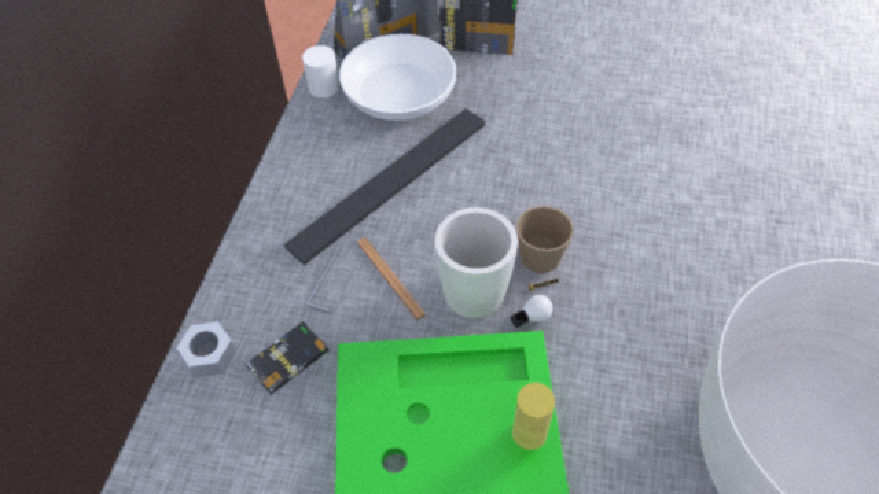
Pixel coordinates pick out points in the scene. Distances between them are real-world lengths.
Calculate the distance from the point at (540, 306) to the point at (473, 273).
82 millimetres
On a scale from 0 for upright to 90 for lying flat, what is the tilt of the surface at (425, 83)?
90°
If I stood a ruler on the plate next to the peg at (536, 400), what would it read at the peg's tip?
60 millimetres
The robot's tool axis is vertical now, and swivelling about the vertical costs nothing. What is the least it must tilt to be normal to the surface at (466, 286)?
87°
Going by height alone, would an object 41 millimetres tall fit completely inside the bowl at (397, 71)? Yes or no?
no
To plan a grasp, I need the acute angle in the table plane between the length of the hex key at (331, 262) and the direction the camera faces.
22°
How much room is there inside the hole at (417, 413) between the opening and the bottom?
6 millimetres
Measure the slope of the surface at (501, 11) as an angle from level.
90°
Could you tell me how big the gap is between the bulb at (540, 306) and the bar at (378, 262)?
73 millimetres
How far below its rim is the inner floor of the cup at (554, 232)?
36 millimetres
